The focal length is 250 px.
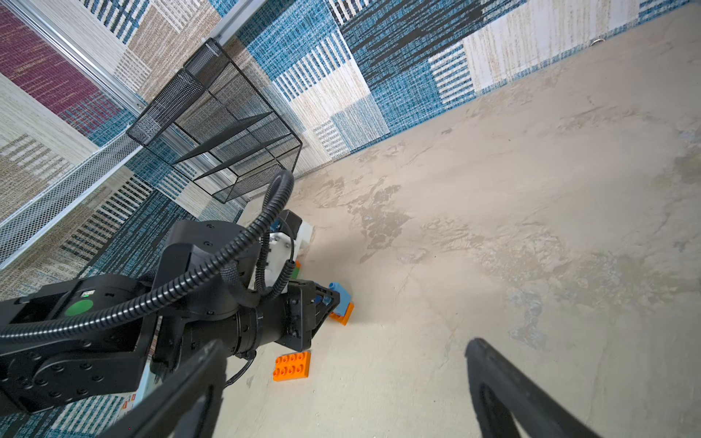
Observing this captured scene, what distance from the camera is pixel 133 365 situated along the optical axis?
17.8 centimetres

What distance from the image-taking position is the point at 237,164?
0.82 meters

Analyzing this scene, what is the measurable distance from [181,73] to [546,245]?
73.1 cm

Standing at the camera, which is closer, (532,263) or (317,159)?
(532,263)

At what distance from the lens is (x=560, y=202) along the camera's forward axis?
31.3 centimetres

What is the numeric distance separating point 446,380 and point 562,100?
1.464 ft

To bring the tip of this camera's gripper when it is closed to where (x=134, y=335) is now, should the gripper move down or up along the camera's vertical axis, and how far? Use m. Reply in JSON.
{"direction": "down", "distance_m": 0.034}

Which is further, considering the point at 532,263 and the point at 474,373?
the point at 532,263

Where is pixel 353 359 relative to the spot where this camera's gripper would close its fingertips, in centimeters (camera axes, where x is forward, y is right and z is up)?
(24.7, 0.9, -13.4)

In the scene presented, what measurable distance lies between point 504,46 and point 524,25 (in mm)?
38

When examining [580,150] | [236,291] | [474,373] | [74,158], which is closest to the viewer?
[474,373]

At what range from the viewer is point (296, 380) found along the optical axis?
0.37 meters

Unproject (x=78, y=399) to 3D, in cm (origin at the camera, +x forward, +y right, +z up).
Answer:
(17.5, -19.0, -12.1)

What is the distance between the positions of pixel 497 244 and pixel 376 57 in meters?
0.45

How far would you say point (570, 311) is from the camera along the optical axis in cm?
24.7

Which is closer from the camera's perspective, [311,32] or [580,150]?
[580,150]

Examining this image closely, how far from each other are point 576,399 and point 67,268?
0.93 m

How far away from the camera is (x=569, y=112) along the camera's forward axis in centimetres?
38.4

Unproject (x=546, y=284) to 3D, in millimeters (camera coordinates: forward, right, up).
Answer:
(272, 221, -69)

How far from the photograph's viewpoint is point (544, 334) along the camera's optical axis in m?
0.25

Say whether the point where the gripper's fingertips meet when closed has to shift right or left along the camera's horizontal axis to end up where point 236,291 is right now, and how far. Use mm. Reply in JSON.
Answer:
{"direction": "left", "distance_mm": 91}

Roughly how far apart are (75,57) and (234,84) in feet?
1.37

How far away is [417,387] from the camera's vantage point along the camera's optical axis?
0.28 meters

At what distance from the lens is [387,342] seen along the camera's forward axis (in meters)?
0.33

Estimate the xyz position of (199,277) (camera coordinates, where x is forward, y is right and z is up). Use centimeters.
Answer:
(14.7, -8.7, -3.3)

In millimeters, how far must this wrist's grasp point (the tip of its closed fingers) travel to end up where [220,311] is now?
158

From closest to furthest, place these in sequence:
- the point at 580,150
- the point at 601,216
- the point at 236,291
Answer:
the point at 236,291, the point at 601,216, the point at 580,150
